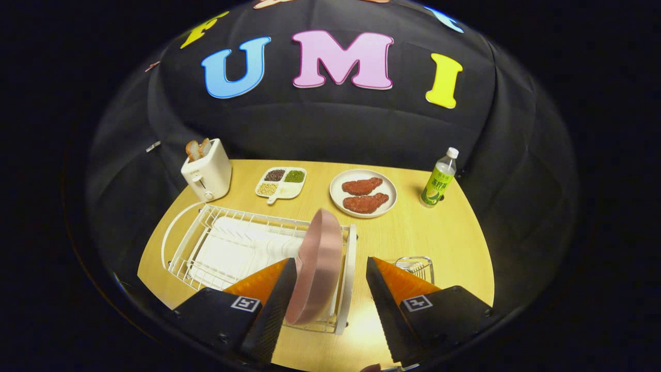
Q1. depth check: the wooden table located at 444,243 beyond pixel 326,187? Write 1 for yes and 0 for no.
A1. 0

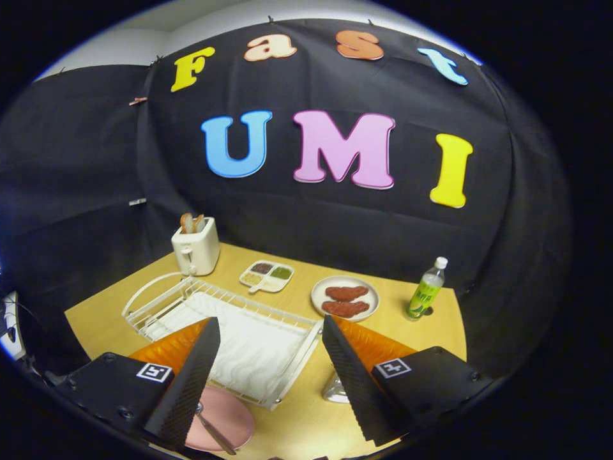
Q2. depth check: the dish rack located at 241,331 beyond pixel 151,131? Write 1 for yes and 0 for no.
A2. 0

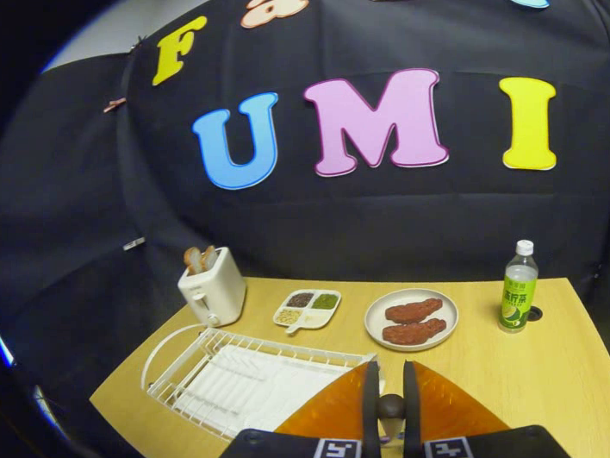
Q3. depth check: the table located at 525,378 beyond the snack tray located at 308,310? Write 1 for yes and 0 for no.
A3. 0

